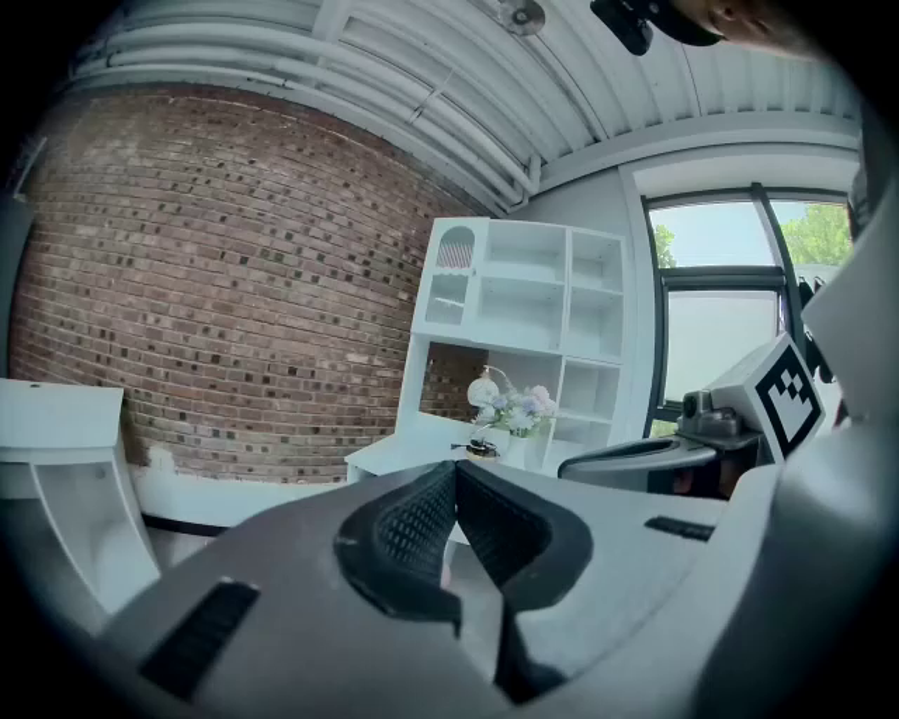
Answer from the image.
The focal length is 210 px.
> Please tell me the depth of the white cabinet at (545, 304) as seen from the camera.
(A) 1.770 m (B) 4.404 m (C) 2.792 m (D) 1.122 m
(D)
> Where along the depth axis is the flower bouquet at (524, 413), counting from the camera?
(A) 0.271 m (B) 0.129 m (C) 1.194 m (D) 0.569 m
(D)
